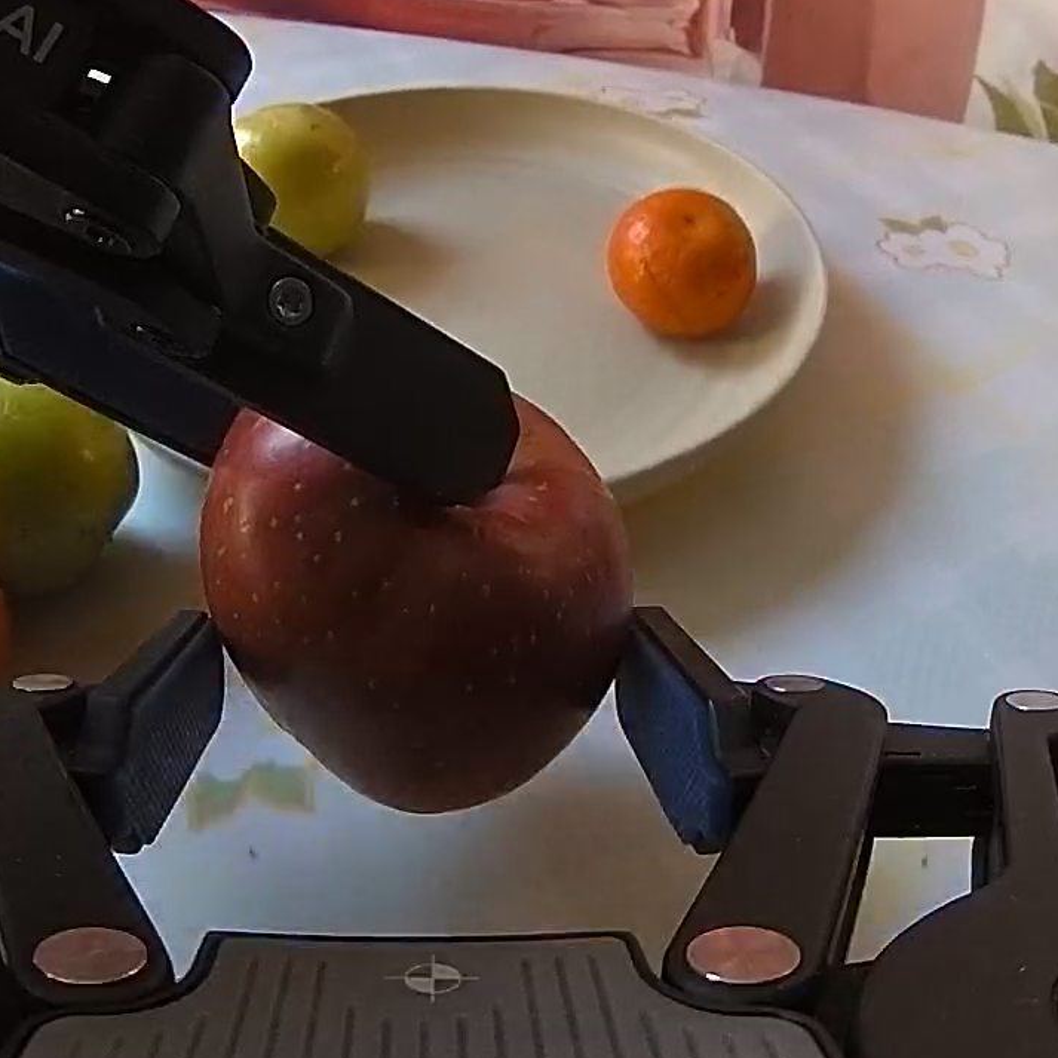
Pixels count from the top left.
In a mirrored, selfie-style preview of this shot, which way from the small orange at pixel (683, 263) is the dark red apple: left or right?
Right
If the robot turns its camera a little to the right, does the cream plate at pixel (769, 315) move toward the middle of the view?
Yes
In a horizontally flipped copy of this photo, which side would the dark red apple be on compared with the small orange at pixel (683, 263), left or right?
Right
Were both items moved onto the same ray from the camera without changing their distances, which would be the occluded one, the small orange at pixel (683, 263) or the dark red apple?
The small orange
